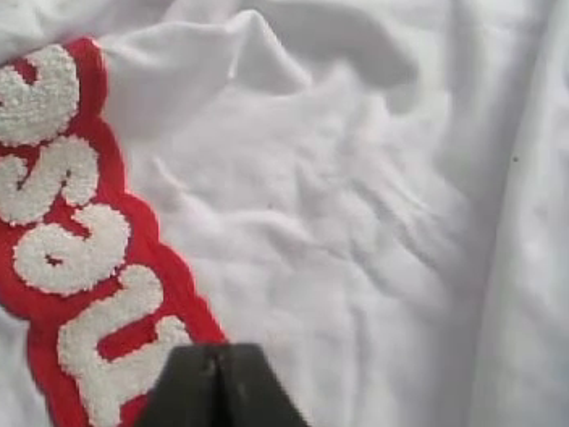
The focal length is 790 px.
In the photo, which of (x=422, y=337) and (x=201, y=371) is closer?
(x=201, y=371)

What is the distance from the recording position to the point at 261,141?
314 millimetres

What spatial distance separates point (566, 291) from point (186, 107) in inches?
6.04

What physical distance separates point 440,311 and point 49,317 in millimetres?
139

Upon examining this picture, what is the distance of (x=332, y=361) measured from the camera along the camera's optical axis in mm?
279

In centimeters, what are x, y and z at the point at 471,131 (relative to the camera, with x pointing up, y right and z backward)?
(3.3, 7.4, -32.8)

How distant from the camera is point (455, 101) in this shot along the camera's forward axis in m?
0.338

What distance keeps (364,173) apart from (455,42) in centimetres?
8.0

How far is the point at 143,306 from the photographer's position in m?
0.279

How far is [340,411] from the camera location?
0.270m

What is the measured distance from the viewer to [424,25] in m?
0.349

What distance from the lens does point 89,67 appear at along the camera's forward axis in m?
0.287

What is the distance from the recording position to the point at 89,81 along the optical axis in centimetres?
28.8

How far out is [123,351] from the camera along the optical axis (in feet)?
0.890

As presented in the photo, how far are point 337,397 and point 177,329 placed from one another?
5.9cm

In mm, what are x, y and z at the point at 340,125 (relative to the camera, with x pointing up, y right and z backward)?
(36, 22, -324)

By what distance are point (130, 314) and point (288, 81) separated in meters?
0.116

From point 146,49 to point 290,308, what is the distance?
0.360 ft

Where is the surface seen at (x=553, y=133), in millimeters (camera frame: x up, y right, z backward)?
(31, 104, -324)

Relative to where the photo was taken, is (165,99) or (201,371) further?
(165,99)

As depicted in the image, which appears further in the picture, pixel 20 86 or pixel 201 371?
pixel 20 86
